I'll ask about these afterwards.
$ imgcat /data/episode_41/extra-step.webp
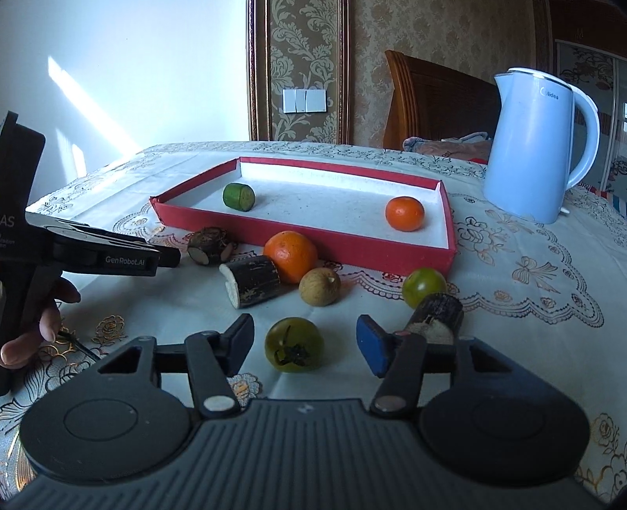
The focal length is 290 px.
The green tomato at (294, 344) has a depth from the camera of 0.151m.
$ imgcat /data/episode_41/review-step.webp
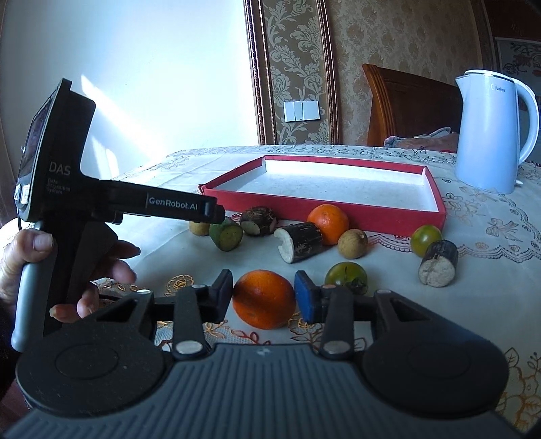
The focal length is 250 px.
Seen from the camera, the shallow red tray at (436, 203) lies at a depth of 0.265m.
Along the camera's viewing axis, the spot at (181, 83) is 0.908m out.
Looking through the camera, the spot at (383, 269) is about 0.207m away.
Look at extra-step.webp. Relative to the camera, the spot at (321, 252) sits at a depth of 0.256m.
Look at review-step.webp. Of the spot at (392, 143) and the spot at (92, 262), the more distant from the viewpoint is the spot at (392, 143).
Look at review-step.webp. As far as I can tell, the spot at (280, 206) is 0.304m from the camera.
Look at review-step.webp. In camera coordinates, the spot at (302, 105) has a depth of 1.042m.
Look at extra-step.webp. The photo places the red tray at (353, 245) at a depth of 0.239m.
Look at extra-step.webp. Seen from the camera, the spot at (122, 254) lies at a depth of 0.164m.
